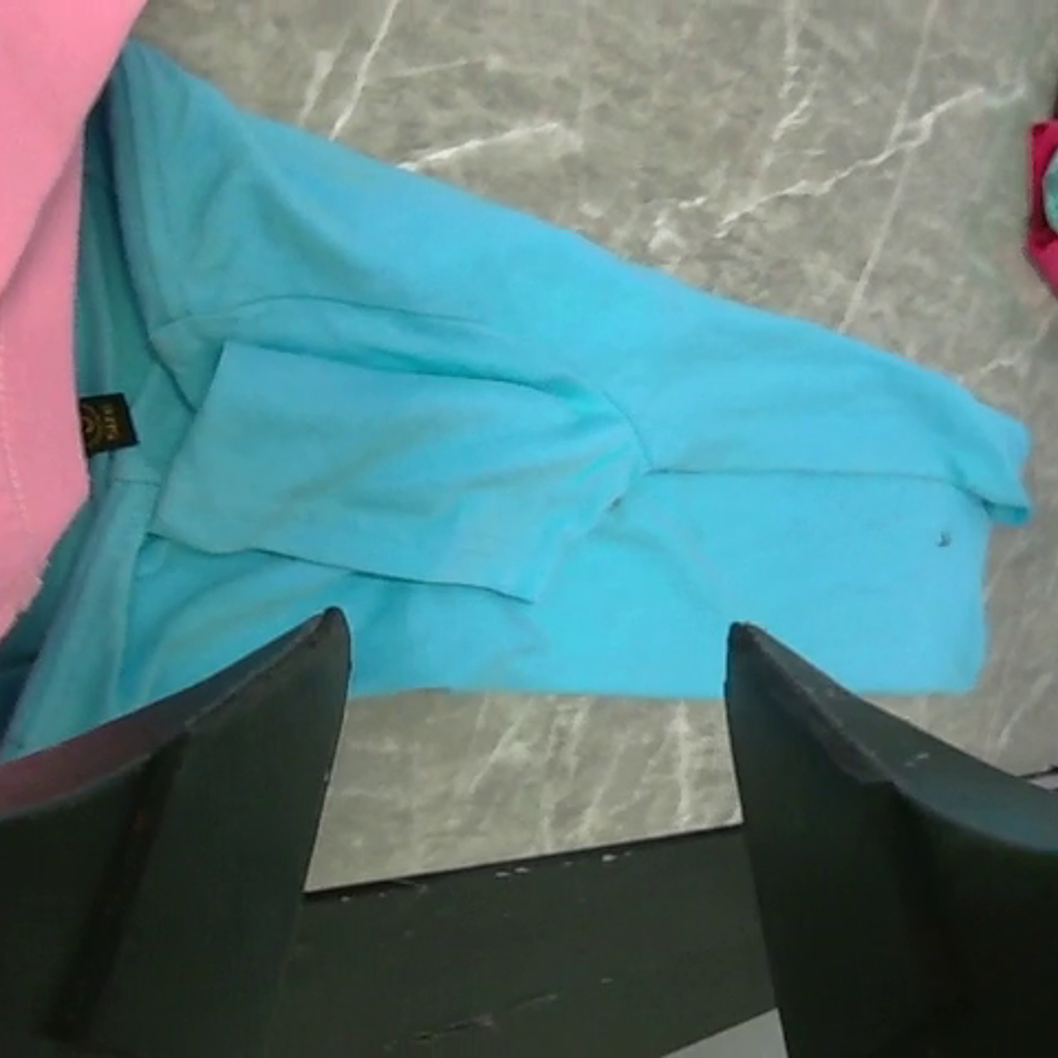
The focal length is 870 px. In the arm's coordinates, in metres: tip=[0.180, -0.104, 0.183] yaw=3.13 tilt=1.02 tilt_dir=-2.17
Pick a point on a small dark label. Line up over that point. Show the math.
Small dark label: pixel (104, 417)
Spot straight below the gripper: (218, 553)
Offset right in the image ≈ -0.030 m
Offset up in the image ≈ 0.041 m
Image right, in the arm's axes = (cos(yaw), sin(yaw)) = (cos(3.13), sin(3.13)) = (-1.000, 0.012)
Image up, in the arm's axes = (-sin(yaw), cos(yaw)) = (-0.012, -1.000)
Move = offset right × image right + offset up × image up = -0.030 × (-1.000, 0.012) + 0.041 × (-0.012, -1.000) = (0.030, -0.041) m
Target = tip + move = (0.180, -0.104) + (0.030, -0.041) = (0.210, -0.145) m
Distance to move = √(0.030² + (-0.041)²) = 0.051 m
Lined up to begin with (within 0.02 m)? 0.051 ≥ 0.02, so no
